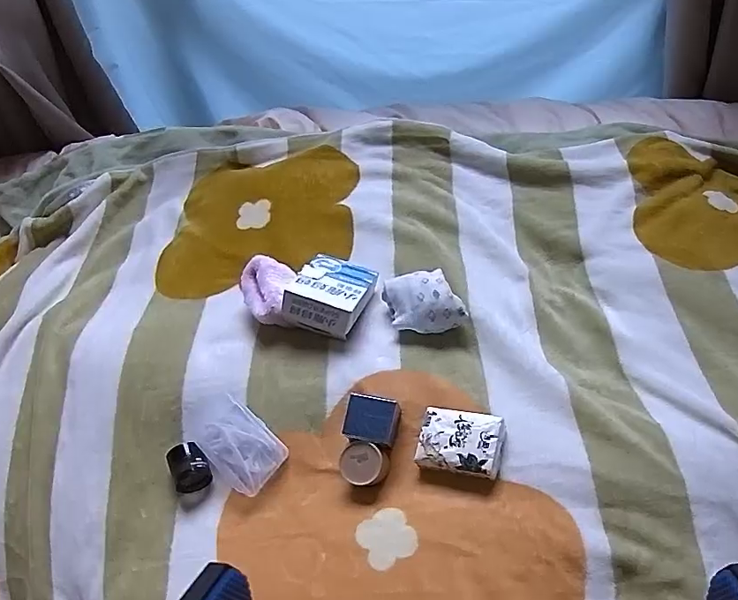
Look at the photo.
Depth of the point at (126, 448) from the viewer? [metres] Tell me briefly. Along the camera's viewing axis, the point at (126, 448) is 0.455 metres out.
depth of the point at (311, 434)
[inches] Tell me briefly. The distance between the lens and the point at (311, 434) is 17.3 inches.
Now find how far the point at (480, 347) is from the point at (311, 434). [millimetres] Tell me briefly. Going straight from the point at (311, 434) to the point at (480, 347) covers 168 millimetres.
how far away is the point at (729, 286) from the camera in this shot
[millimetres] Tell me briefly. The estimated depth of the point at (729, 286) from the camera is 465 millimetres.
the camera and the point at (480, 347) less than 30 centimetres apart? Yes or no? No
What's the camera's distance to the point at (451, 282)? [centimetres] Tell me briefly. Measured from the camera, the point at (451, 282) is 52.4 centimetres away.
